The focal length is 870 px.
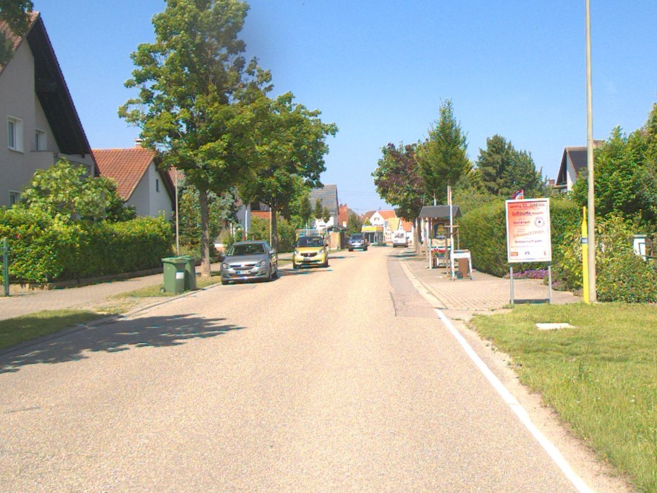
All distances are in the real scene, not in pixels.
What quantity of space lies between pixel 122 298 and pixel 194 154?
11.1 meters

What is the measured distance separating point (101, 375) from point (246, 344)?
2749mm

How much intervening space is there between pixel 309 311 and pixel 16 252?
46.3 ft

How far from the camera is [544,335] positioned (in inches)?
500

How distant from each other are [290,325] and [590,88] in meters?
8.56

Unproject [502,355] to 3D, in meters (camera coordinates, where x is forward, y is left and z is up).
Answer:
(11.46, -2.32, -1.39)

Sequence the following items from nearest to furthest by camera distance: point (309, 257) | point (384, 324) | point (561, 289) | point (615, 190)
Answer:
1. point (384, 324)
2. point (561, 289)
3. point (615, 190)
4. point (309, 257)

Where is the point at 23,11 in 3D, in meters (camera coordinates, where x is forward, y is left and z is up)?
(13.63, 4.67, 3.44)

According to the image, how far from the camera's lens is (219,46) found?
35.3 meters

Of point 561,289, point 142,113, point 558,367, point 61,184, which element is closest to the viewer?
point 558,367

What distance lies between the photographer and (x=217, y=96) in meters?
32.8

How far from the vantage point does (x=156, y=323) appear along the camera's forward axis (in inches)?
663

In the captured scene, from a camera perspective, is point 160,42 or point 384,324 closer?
point 384,324

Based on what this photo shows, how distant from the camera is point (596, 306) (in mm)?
16655

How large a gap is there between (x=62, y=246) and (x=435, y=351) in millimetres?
20299

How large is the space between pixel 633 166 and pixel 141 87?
64.3 ft

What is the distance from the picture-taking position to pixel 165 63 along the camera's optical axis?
33.0 m

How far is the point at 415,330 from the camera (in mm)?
14210

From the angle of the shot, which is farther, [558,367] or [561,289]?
[561,289]

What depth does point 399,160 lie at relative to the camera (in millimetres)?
51328

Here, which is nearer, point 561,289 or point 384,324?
point 384,324

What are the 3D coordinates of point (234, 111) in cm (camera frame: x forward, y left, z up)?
(3243, 346, 478)

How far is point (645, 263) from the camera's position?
21.0 meters
